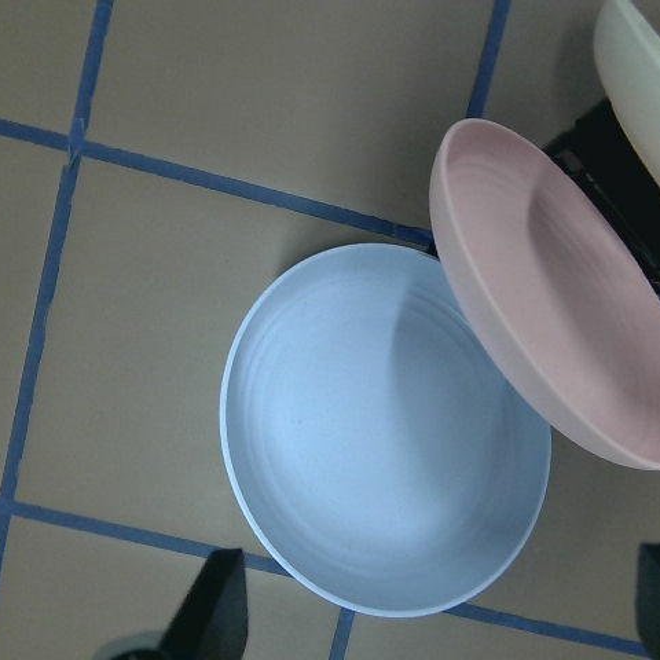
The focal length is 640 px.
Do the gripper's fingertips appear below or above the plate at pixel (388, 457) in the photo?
below

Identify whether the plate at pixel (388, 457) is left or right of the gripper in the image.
left

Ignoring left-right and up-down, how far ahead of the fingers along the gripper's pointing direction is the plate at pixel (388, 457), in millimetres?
216 mm

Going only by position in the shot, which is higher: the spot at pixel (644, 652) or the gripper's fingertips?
the gripper's fingertips

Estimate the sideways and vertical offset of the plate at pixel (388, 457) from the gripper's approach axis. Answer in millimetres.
left 13 mm / down 41 mm

